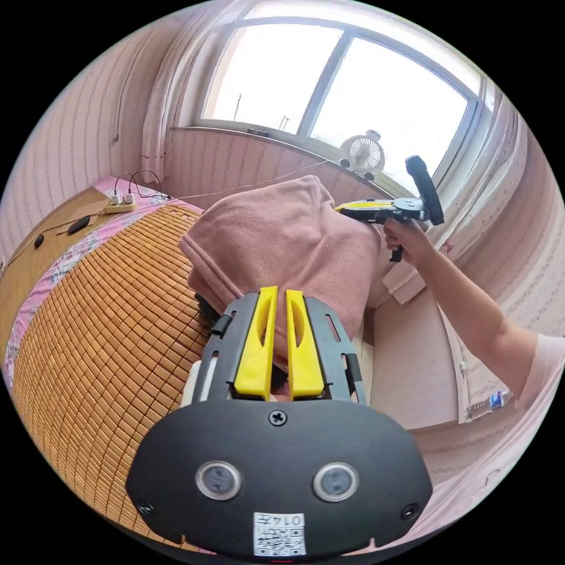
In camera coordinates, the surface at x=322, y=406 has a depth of 5 cm.
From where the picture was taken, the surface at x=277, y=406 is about 5 cm away.
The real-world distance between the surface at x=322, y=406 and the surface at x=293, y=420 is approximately 1 cm.
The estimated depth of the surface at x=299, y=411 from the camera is 5 cm.
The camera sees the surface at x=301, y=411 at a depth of 5 cm.
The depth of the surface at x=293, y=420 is 4 cm.
